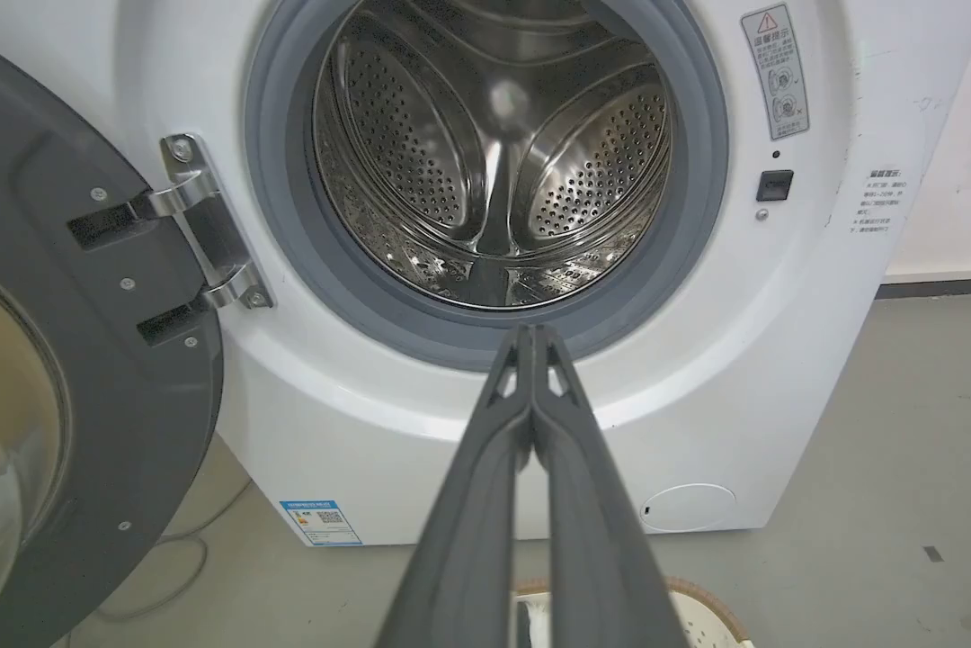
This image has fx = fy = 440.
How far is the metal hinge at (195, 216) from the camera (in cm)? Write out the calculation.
Physical span ≈ 12.0 cm
Edges: (161, 140), (233, 302)
Apparent span = sqrt((233 - 161)^2 + (302 - 140)^2) = 177 px
Depth = focal length * physical span / apparent span = 440 * 12.0 / 177 = 29.8 cm
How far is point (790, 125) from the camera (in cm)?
29.2
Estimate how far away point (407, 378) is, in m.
0.428
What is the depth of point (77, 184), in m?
0.242
